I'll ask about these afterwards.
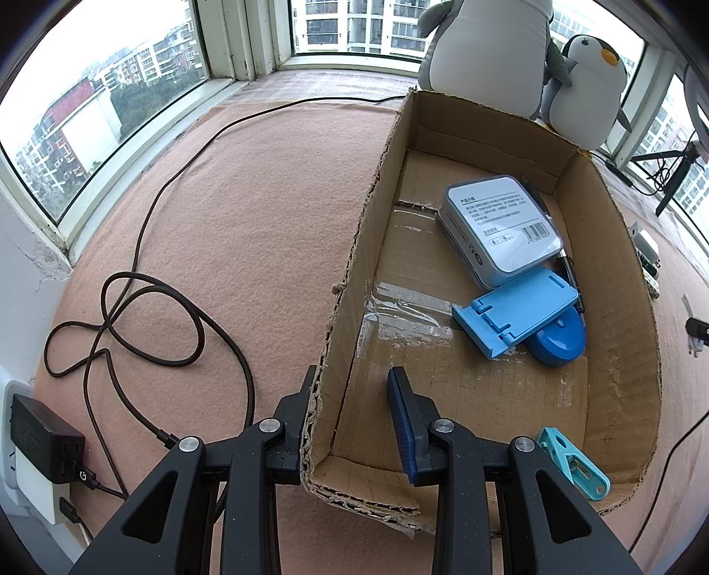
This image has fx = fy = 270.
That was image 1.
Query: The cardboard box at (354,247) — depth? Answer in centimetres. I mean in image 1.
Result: 9.4 cm
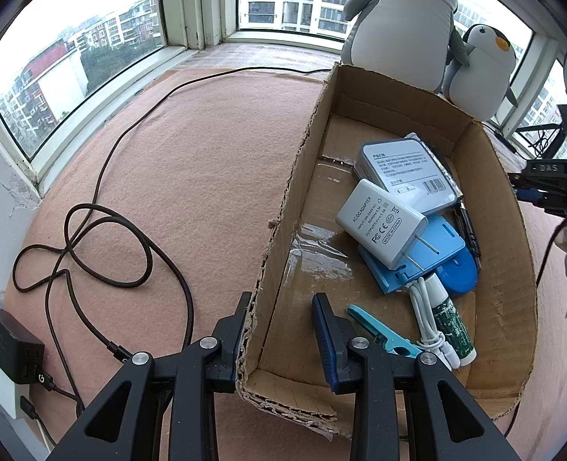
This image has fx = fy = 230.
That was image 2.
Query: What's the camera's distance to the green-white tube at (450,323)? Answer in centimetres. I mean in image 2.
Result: 10.8 cm
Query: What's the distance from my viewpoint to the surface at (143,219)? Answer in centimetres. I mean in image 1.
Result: 18.6 cm
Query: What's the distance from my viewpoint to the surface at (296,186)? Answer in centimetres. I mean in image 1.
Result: 19.7 cm
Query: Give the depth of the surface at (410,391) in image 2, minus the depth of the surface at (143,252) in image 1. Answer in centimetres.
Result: -11.0 cm
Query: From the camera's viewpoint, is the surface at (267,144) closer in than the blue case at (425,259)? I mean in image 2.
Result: No
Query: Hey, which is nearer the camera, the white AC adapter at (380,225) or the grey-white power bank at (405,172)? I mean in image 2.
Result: The white AC adapter
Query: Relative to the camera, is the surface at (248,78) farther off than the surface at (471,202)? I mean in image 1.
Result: Yes
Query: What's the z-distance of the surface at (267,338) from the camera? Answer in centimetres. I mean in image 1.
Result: 14.4 cm
